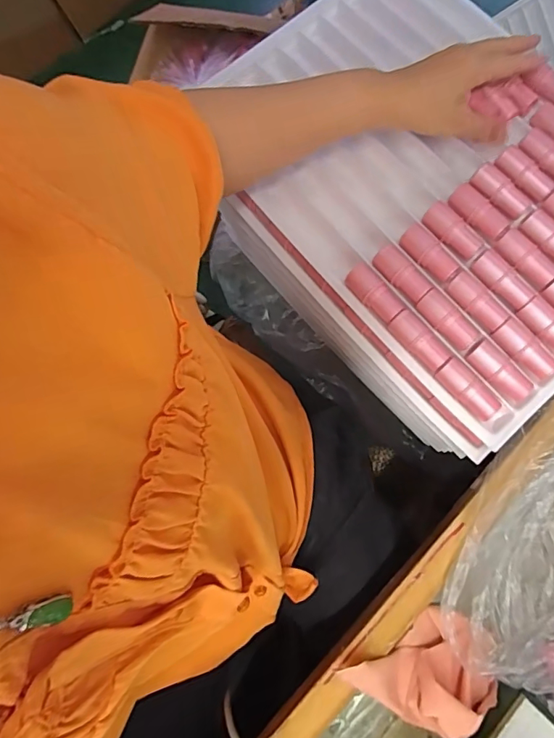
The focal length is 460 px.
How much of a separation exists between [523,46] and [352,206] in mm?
217

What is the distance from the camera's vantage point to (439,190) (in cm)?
40.4

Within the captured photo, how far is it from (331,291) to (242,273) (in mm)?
369

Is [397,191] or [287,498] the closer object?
[397,191]

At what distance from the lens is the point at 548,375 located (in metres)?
0.370

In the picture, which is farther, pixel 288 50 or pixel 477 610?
pixel 288 50

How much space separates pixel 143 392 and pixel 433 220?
30.9cm

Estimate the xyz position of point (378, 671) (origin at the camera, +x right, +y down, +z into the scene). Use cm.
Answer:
(8.6, 23.8, 38.8)

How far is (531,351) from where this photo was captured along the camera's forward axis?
36.2 cm

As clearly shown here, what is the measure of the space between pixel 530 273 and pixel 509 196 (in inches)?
2.94

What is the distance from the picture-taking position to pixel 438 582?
397mm

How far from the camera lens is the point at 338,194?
16.77 inches

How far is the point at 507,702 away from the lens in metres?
0.365

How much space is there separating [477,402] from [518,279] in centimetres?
11.2

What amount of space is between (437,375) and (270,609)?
0.262m

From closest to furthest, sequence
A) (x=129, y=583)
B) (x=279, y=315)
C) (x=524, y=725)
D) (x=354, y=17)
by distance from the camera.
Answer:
(x=129, y=583) < (x=524, y=725) < (x=354, y=17) < (x=279, y=315)

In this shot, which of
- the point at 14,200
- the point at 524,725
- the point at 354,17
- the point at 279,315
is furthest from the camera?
the point at 279,315

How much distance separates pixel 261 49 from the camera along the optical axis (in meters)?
0.463

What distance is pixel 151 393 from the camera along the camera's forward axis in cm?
20.9

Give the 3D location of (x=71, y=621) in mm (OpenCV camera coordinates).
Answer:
(-86, 106, 225)

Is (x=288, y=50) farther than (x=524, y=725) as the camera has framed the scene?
Yes

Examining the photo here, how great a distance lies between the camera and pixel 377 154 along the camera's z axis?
422 millimetres

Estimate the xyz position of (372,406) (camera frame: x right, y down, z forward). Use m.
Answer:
(0.173, 0.056, 0.800)
